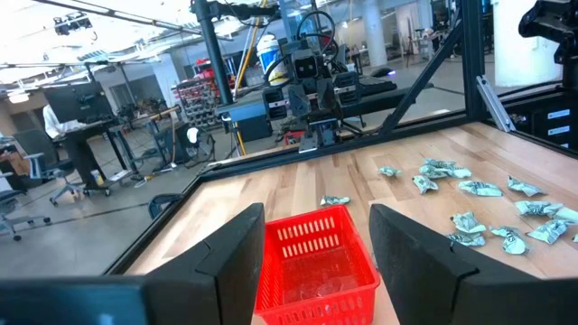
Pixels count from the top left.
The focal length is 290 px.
### which way to nudge the arm for the stray packet at column 482, row 189, left or right
right

### Find the gripper displacement, left-right and up-down in the camera view, that aligns it with the red basket at column 320, row 279. (in mm) No need to be exact.
right by 25 millimeters, then down by 200 millimeters

### How far must I push the gripper forward so the fingertips line up with the red basket at column 320, row 279? (in mm) No need to be exact.
195 millimeters

### Along the gripper's pointing direction, how far is the fingertip plane from the stray packet at column 482, row 189? (in mm) No need to be exact.
313 millimeters

